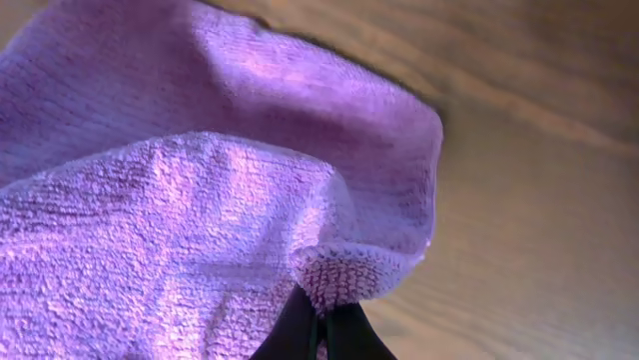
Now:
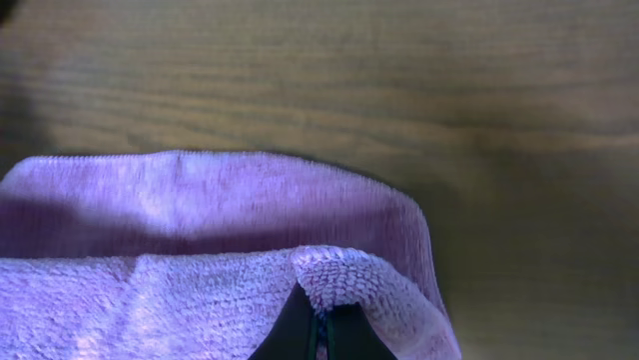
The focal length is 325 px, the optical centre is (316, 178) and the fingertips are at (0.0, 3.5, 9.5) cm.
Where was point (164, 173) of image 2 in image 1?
[240, 32]
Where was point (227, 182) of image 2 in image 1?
[294, 58]
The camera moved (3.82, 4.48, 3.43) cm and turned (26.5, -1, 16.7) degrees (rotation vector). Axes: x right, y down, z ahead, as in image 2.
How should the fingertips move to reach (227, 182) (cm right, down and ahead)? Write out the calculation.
Match in image 1: (294, 58)
Lens distortion: small
With the camera's turn undone = (294, 58) rotated by (-26.5, 1, -16.7) degrees = (290, 221)
Disparity in x = 290 - 227 = 63 px
Pixels from centre = 290 - 316 = -26 px
Depth = (focal length * move right - pixels from centre * move ahead) / disparity = (325 * 3.82 - (-26) * 3.43) / 63 = (1241.5 - (-89.18)) / 63 = 1330.68 / 63 = 21.1 cm
Right of the camera = (x - centre x) * depth / focal length = (227 - 316) * 21.1 / 325 = -5.8 cm
Down from the camera = (y - centre y) * depth / focal length = (182 - 178) * 21.1 / 325 = 0.3 cm
From the fingertips = (right, down, depth) - fingertips = (-5.8, 0.3, 21.1) - (0.0, 3.5, 9.5) = (-5.8, -3.2, 11.6) cm
Between the fingers? no
